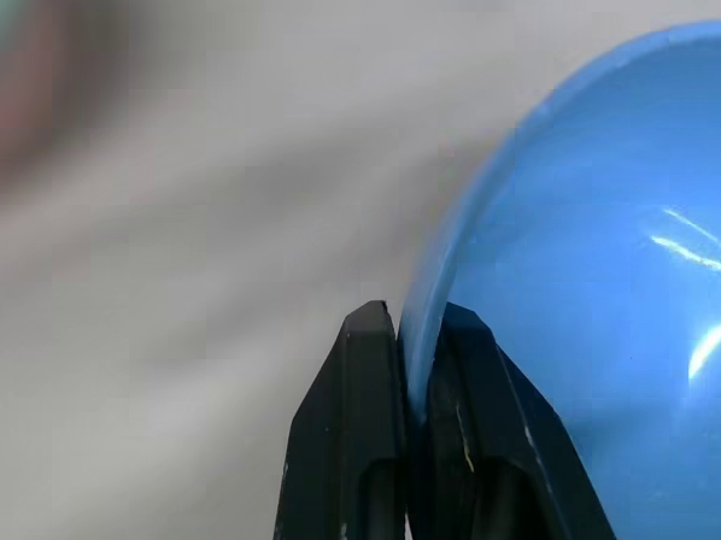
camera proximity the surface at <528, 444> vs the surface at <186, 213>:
The surface at <528, 444>
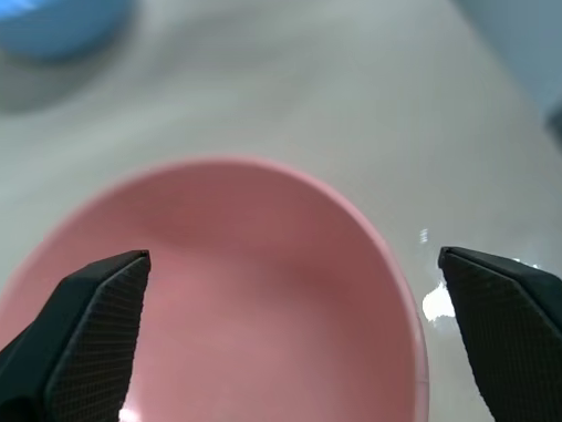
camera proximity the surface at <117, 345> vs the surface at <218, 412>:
The surface at <117, 345>
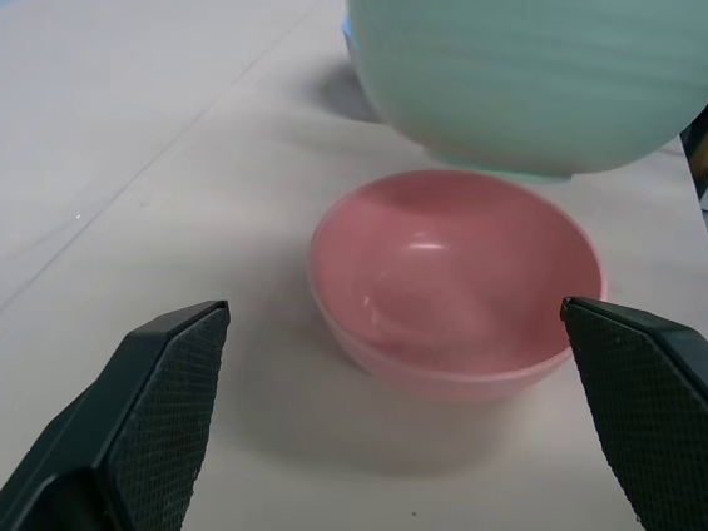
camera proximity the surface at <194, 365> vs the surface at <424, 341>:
The surface at <194, 365>
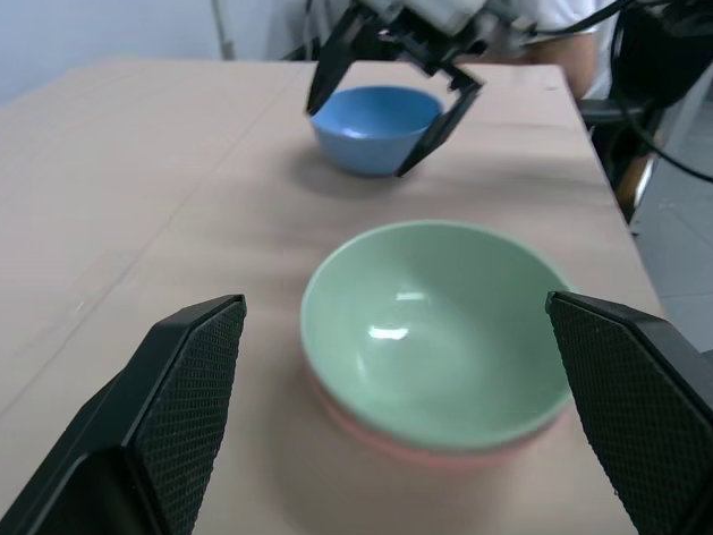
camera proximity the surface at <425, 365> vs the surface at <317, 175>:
The surface at <425, 365>
